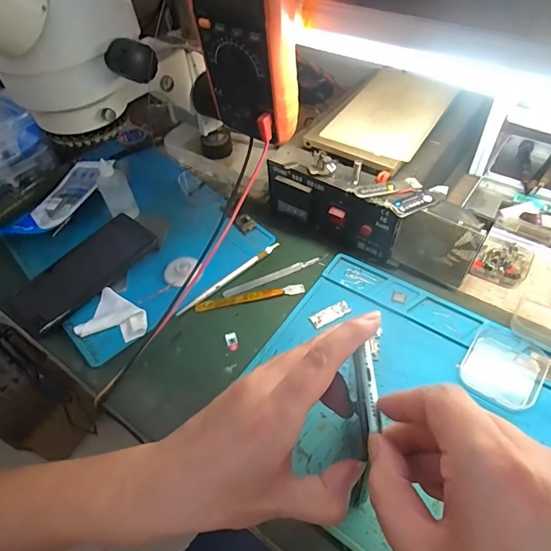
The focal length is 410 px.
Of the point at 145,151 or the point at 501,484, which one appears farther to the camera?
the point at 145,151

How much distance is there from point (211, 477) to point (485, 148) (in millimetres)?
511

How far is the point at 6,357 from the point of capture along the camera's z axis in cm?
116.3

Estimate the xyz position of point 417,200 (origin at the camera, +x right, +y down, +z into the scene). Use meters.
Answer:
(0.139, -0.073, 0.404)

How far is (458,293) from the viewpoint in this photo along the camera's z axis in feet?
1.468

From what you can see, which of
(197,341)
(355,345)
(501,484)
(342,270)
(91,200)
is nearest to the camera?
(501,484)

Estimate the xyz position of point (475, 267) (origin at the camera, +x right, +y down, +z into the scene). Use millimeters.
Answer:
(224, -9, 462)

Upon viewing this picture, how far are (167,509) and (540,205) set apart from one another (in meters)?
0.532

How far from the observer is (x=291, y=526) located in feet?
1.040

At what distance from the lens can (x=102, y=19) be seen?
0.338 metres

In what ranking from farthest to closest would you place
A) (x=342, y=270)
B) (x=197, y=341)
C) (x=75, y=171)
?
(x=75, y=171), (x=342, y=270), (x=197, y=341)

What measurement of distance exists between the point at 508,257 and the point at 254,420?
1.214 ft

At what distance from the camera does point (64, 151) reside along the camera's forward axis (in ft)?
2.005

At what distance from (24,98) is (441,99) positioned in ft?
1.445

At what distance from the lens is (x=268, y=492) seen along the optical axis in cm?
21.9

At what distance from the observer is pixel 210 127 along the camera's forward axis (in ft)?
1.731

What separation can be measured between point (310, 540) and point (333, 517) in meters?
0.121

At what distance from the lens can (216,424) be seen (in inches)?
9.00

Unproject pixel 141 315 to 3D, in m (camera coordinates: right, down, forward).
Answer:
(-0.145, 0.043, 0.446)

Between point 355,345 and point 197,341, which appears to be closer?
point 355,345

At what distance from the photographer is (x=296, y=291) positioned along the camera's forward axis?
46.3 cm

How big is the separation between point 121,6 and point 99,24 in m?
0.026

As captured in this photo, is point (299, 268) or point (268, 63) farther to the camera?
point (299, 268)
